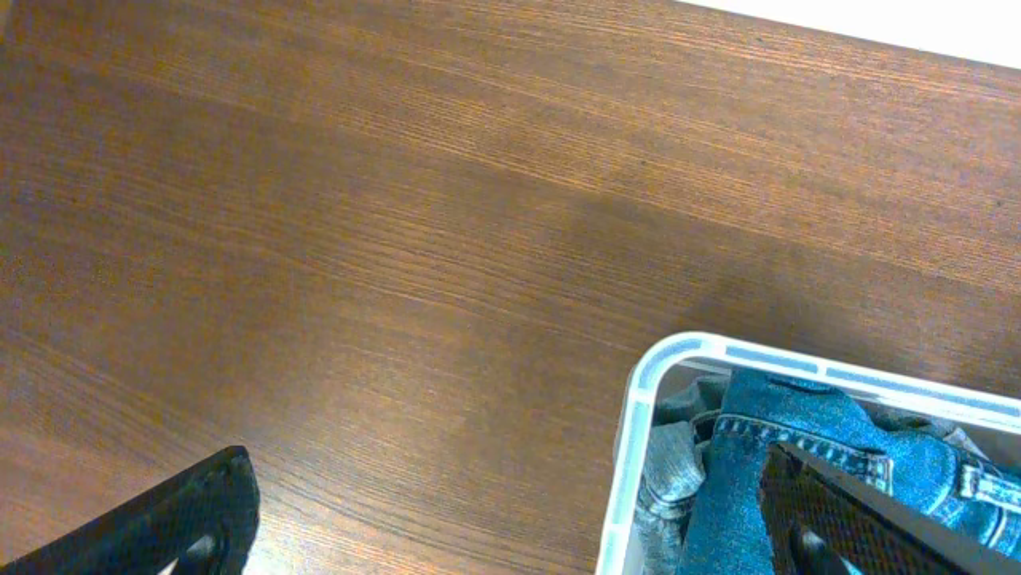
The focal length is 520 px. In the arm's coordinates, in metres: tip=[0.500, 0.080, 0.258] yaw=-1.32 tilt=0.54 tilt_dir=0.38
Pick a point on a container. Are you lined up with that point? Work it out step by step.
Container: at (707, 352)
Going straight down, the gripper lands at: (539, 369)
Error right in the image ≈ 0.075 m
Error up in the image ≈ 0.019 m
Image right, in the arm's axes = (cos(yaw), sin(yaw)) = (cos(-1.32), sin(-1.32)) = (0.248, -0.969)
Image up, in the arm's axes = (-sin(yaw), cos(yaw)) = (0.969, 0.248)
Move = error right * image right + error up * image up = 0.075 * (0.248, -0.969) + 0.019 * (0.969, 0.248) = (0.037, -0.068) m
New position = tip + move = (0.500, 0.080) + (0.037, -0.068) = (0.537, 0.012) m
Length of the move = sqrt(0.037^2 + (-0.068)^2) = 0.077 m
Lined up (within 0.02 m)? 0.077 >= 0.02, so no
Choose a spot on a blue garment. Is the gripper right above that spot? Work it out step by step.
Blue garment: at (930, 471)
Going straight down, the gripper lands at: (539, 369)
Error right in the image ≈ 0.178 m
Error up in the image ≈ -0.033 m
Image right, in the arm's axes = (cos(yaw), sin(yaw)) = (cos(-1.32), sin(-1.32)) = (0.248, -0.969)
Image up, in the arm's axes = (-sin(yaw), cos(yaw)) = (0.969, 0.248)
Move = error right * image right + error up * image up = 0.178 * (0.248, -0.969) + (-0.033) * (0.969, 0.248) = (0.012, -0.181) m
New position = tip + move = (0.500, 0.080) + (0.012, -0.181) = (0.512, -0.101) m
Length of the move = sqrt(0.012^2 + (-0.181)^2) = 0.181 m
Lined up (within 0.02 m)? 0.181 >= 0.02, so no
